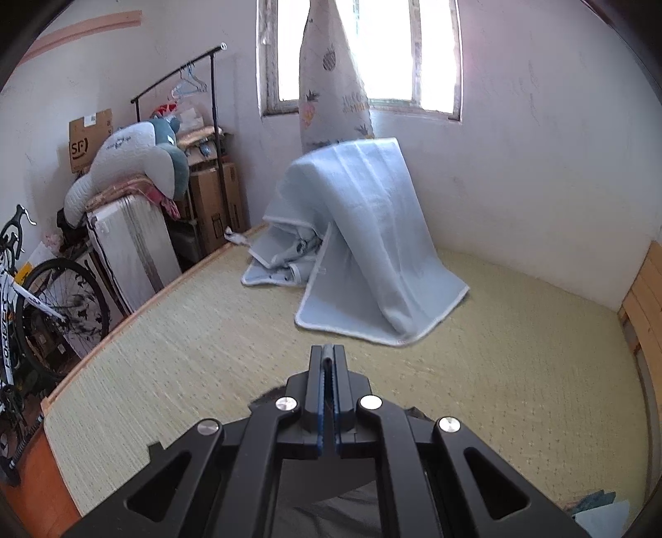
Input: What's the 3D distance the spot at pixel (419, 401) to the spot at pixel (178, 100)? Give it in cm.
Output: 183.3 centimeters.
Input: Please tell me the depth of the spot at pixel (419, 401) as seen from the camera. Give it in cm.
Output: 48.4 centimeters.
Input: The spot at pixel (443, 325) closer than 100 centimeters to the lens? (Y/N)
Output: Y.
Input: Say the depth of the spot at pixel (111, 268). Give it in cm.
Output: 77.4 centimeters.
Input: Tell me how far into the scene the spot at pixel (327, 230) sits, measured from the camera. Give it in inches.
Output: 32.5 inches.
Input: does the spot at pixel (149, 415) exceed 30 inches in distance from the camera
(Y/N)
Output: N.
